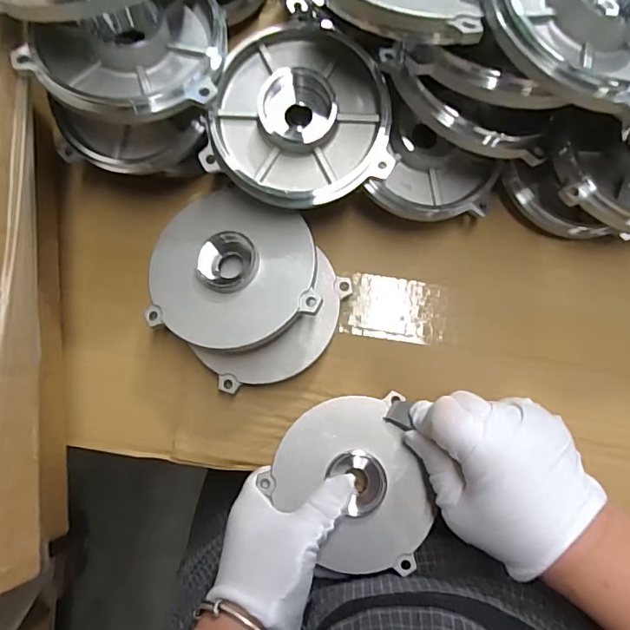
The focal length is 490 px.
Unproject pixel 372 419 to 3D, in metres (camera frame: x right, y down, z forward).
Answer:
(0.040, 0.072, 0.341)

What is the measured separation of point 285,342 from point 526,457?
16.6 cm

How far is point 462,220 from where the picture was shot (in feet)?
1.211

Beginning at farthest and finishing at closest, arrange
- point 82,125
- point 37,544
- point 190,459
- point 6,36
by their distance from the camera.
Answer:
point 190,459 → point 82,125 → point 6,36 → point 37,544

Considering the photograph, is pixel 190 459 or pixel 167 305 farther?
pixel 190 459

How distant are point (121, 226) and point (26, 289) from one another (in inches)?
5.21

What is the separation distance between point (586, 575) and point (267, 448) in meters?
0.208

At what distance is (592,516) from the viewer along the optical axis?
27.0cm

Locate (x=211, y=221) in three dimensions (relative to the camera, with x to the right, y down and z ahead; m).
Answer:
(-0.071, -0.063, 0.335)

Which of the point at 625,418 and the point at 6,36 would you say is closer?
the point at 6,36

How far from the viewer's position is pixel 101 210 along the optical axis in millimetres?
391

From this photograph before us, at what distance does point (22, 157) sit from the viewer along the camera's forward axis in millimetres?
282

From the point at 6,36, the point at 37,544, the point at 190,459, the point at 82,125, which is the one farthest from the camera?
the point at 190,459

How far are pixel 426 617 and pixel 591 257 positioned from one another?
0.863 ft

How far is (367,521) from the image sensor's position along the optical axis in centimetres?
32.8

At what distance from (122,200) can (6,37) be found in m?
0.133

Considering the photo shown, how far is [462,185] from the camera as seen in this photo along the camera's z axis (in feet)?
1.089

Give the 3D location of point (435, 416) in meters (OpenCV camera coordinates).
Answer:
(0.071, 0.060, 0.290)

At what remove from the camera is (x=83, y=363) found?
36.8 centimetres

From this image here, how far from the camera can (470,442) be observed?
0.277 m

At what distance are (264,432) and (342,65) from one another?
25.4cm

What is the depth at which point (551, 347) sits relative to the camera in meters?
0.351

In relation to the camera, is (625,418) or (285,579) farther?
(625,418)
